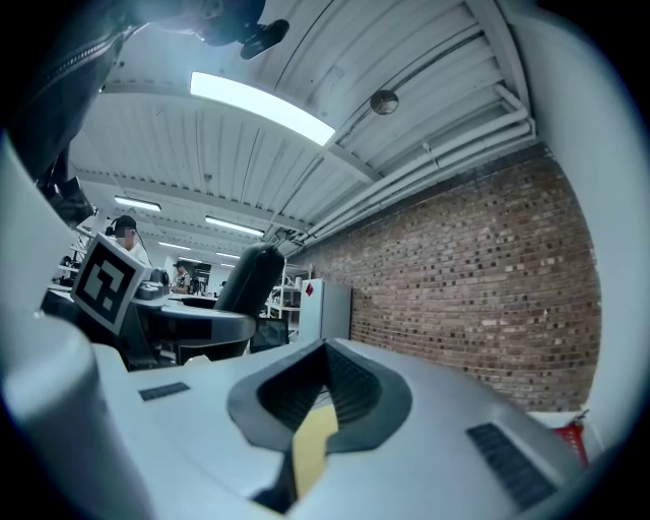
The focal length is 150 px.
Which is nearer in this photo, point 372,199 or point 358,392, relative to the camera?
point 358,392

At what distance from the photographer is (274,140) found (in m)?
1.429

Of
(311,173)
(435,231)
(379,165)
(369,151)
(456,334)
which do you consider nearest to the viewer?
(456,334)

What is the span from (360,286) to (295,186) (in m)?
1.760

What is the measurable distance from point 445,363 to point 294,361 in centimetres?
169.1

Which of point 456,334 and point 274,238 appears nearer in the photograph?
point 456,334

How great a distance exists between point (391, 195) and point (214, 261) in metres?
5.151

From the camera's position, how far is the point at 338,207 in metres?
2.606

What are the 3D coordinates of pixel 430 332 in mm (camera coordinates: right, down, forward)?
(996, 684, 1245)

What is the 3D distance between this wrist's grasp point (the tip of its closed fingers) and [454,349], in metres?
1.622

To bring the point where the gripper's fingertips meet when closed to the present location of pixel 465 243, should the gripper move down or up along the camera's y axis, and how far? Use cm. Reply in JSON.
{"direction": "up", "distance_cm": 22.2}

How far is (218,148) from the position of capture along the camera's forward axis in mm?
1431

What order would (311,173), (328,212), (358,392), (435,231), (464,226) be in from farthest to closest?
1. (328,212)
2. (311,173)
3. (435,231)
4. (464,226)
5. (358,392)

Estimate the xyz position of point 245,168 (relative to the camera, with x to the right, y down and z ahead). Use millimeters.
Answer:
(-1128, -1299, 1800)

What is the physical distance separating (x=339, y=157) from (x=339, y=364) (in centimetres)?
182.7

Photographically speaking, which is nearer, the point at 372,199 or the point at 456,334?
the point at 456,334

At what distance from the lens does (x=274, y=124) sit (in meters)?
1.077

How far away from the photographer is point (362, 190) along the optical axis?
2.210 meters

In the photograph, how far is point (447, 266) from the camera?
4.069ft

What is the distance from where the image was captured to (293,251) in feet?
14.253

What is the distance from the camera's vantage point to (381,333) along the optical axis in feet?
5.550

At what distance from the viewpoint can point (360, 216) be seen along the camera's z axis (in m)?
2.291

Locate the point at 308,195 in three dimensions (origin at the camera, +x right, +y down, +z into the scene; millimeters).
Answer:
(-306, -1100, 2434)

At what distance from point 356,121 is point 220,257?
16.370 ft

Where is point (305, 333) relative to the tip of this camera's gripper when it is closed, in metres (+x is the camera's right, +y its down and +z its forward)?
(-0.282, 0.918, 1.849)

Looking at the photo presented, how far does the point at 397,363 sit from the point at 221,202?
3236mm

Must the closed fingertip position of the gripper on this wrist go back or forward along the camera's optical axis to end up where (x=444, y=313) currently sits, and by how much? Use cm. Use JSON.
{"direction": "forward", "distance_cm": 107.5}
